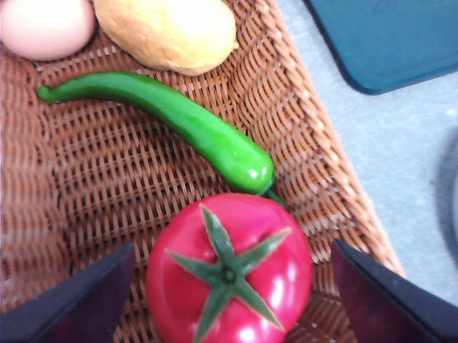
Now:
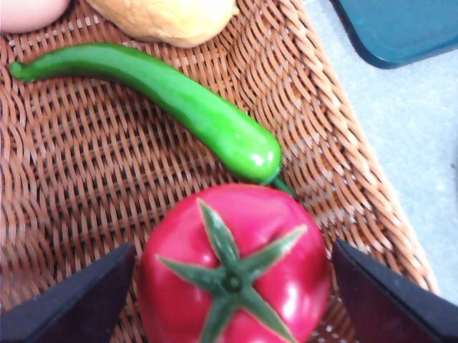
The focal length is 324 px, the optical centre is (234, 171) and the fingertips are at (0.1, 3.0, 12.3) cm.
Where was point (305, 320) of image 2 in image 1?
[290, 308]
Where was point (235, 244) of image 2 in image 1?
[231, 242]
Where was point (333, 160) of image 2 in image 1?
[318, 175]
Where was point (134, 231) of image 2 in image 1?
[142, 236]
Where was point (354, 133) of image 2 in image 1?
[336, 151]
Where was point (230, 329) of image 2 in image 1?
[225, 314]
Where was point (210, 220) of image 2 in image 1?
[210, 222]
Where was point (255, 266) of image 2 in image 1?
[247, 262]
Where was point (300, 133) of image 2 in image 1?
[290, 151]
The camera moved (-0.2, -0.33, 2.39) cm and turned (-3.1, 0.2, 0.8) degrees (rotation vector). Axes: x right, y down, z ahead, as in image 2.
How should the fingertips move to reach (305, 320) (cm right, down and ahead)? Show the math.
Same point in image 1: (290, 308)
Lens distortion: small
Corrected for the turn = (290, 308) rotated by (3.1, -0.2, -0.8) degrees = (289, 287)
Shift in y = 287 - 320 = -33 px
Pixels from centre = 287 - 171 = 116 px
Depth = (focal length × move down - pixels from centre × move ahead) / shift = (324 × (-0.33) - 116 × 2.39) / (-33) = (-106.92 - 277.24) / (-33) = -384.16 / (-33) = 11.6 cm
Right of the camera = (x - centre x) × depth / focal length = (305 - 234) × 11.6 / 324 = 2.5 cm
Down from the camera = (y - centre y) × depth / focal length = (320 - 171) × 11.6 / 324 = 5.3 cm
Offset = (right, down, depth) - fingertips = (2.5, 5.3, 11.6) - (0.1, 3.0, 12.3) = (2.4, 2.3, -0.7) cm
Between the fingers? no
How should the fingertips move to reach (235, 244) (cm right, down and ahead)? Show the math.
Same point in image 1: (231, 242)
Lens distortion: small
Corrected for the turn = (231, 242) rotated by (3.1, -0.2, -0.8) degrees = (231, 224)
Shift in y = 224 - 244 = -20 px
Pixels from centre = 224 - 171 = 53 px
Depth = (focal length × move down - pixels from centre × move ahead) / shift = (324 × (-0.33) - 53 × 2.39) / (-20) = (-106.92 - 126.67) / (-20) = -233.59 / (-20) = 11.7 cm
Right of the camera = (x - centre x) × depth / focal length = (235 - 234) × 11.7 / 324 = 0.0 cm
Down from the camera = (y - centre y) × depth / focal length = (244 - 171) × 11.7 / 324 = 2.6 cm
Offset = (right, down, depth) - fingertips = (0.0, 2.6, 11.7) - (0.1, 3.0, 12.3) = (-0.1, -0.4, -0.6) cm
Between the fingers? yes
